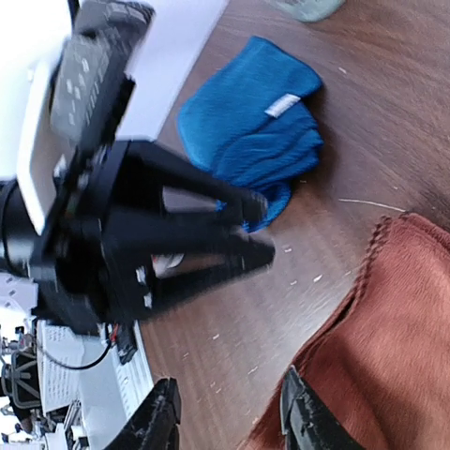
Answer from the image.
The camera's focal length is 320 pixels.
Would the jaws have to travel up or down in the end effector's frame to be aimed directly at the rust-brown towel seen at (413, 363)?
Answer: down
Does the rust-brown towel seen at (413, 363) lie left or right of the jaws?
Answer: right
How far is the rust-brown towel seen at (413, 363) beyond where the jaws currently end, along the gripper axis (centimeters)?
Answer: 2.3 centimeters
